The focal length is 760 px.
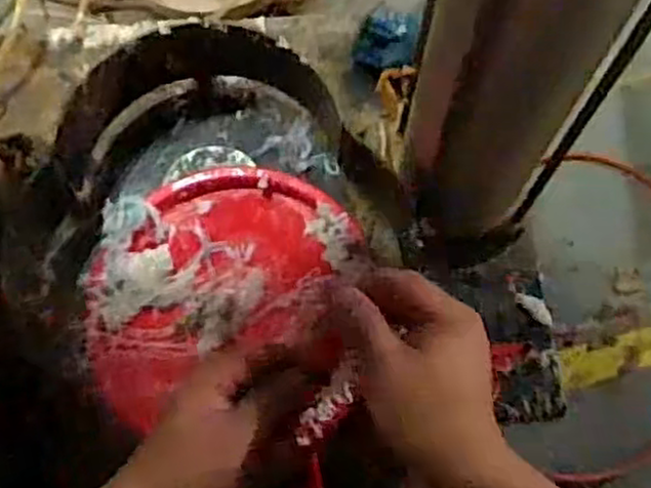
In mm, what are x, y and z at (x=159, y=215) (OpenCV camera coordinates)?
(-175, -30, 800)

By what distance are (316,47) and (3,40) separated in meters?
0.36

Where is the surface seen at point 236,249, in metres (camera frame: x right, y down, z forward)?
(-0.095, 0.006, 0.809)

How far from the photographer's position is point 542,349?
0.79 meters

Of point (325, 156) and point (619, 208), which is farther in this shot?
point (619, 208)

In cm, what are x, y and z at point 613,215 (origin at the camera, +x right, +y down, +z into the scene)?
(39.1, -3.8, 103.2)

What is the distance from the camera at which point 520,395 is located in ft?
2.54

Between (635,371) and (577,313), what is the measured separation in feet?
0.33

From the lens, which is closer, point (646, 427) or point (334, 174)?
point (334, 174)

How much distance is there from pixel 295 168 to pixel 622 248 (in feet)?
1.59

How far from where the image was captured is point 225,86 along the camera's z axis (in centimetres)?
86.5

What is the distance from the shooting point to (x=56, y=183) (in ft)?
2.54

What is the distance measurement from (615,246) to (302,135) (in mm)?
473

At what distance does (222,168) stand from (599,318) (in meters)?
0.53

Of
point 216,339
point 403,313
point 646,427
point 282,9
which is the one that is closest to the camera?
point 403,313

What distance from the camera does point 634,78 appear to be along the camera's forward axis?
3.315 ft

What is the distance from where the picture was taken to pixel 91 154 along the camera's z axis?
815 millimetres

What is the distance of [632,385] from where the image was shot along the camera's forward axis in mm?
964

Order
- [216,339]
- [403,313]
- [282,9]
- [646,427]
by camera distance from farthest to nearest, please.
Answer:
[282,9] > [646,427] > [216,339] > [403,313]

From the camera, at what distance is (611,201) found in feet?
3.38

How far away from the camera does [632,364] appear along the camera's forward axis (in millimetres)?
968

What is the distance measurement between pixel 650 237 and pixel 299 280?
20.68 inches
